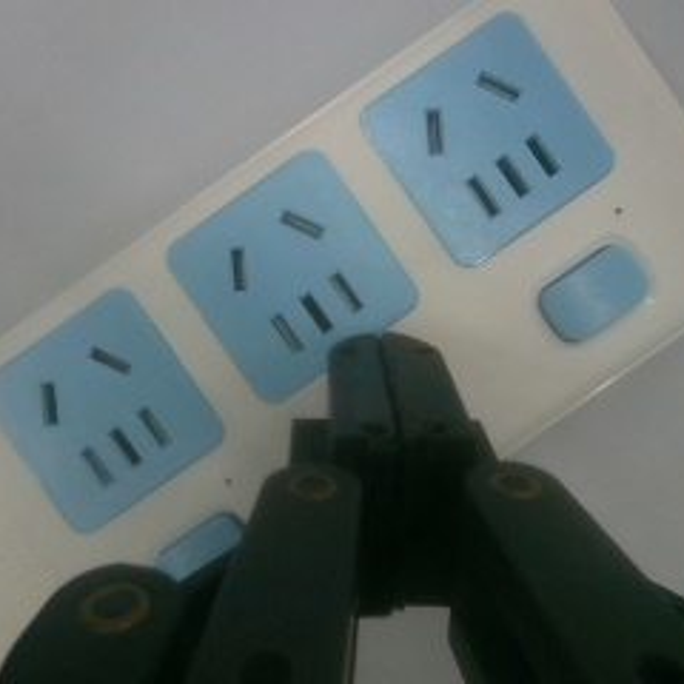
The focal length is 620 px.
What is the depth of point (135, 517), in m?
0.11
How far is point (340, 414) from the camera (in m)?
0.08
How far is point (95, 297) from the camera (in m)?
0.11
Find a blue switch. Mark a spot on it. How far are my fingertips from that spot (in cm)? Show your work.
Where the fingertips would meet: pixel (372, 378), depth ≈ 11.2 cm
Blue switch: pixel (594, 294), depth ≈ 10.8 cm
Forward = object depth - fingertip depth = 10.8 - 11.2 = -0.4 cm
Right of the fingertips ≈ 3.9 cm
Down from the fingertips ≈ -1.5 cm
Total distance = √(forward² + right² + down²) = √((-0.4)² + 3.9² + (-1.5)²) = 4.2 cm
